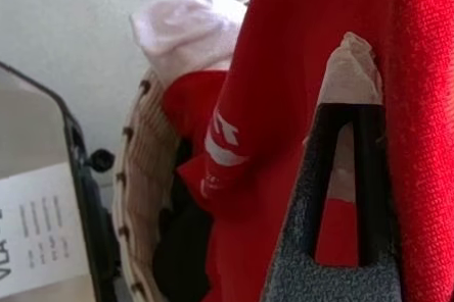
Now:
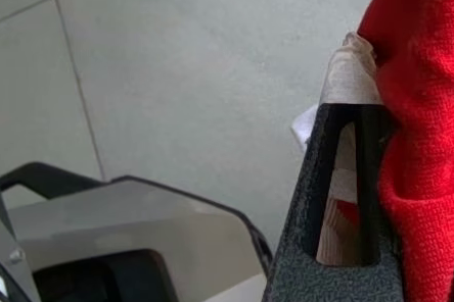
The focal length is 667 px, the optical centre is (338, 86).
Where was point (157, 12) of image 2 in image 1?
out of view
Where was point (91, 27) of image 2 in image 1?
out of view
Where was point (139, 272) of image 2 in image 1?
out of view
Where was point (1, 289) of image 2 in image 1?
out of view
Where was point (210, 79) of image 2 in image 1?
out of view
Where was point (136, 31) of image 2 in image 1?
out of view
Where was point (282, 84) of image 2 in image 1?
out of view
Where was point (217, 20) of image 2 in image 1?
out of view
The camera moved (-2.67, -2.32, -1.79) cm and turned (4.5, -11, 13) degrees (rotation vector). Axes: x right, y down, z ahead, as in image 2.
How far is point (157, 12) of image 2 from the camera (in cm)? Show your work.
Same point in image 1: out of view, so can't triangulate
Estimated depth ≈ 107.7 cm
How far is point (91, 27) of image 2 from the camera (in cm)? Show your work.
Same point in image 1: out of view, so can't triangulate
Estimated depth ≈ 109.0 cm
